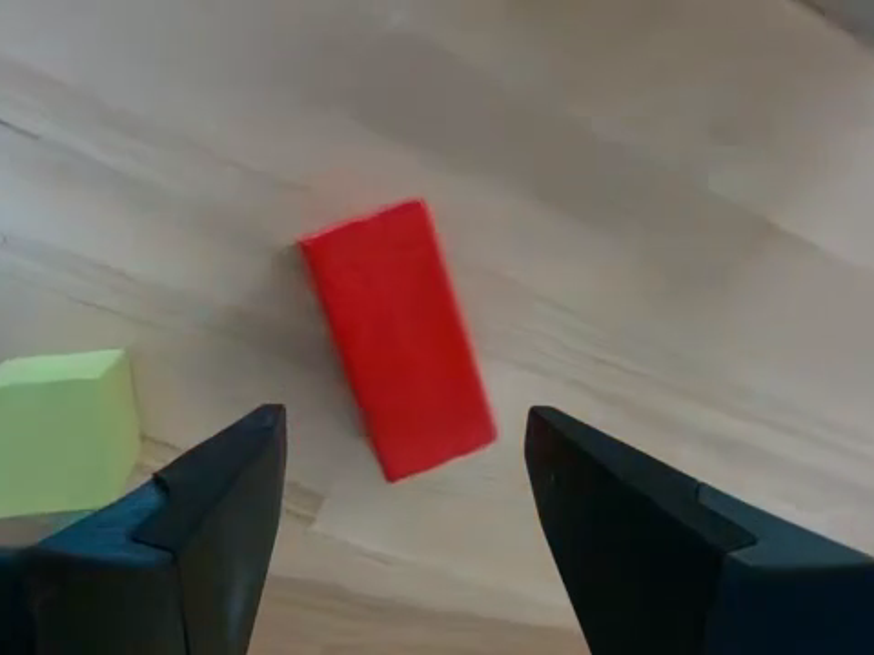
(1) To drag the yellow-green cube @ (44, 432) toward the centre of the photo, which way should it be pulled, left or right?
Solution: right
(2) If the robot grabbed the red bar @ (396, 337) when it meant to grab the yellow-green cube @ (44, 432), did it err to the right or left?
Solution: right
